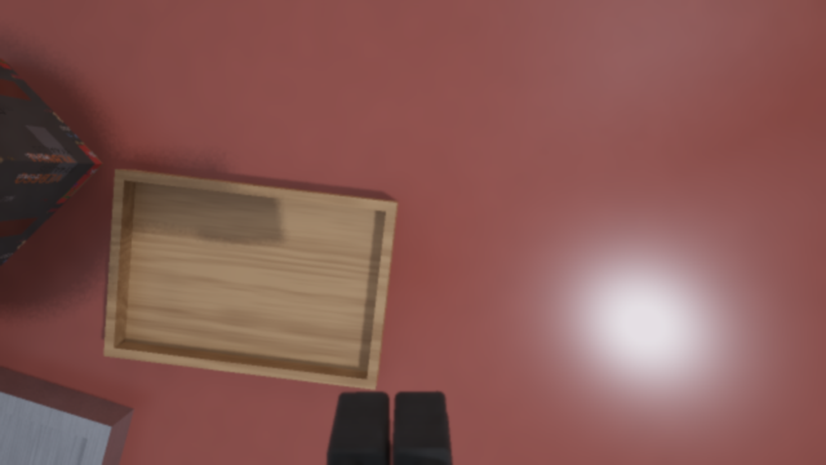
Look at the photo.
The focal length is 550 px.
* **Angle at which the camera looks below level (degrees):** 84
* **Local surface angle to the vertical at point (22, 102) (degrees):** 0
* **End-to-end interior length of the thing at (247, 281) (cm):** 10
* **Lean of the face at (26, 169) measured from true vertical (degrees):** 0
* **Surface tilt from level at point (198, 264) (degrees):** 0
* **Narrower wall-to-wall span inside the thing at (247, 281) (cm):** 6
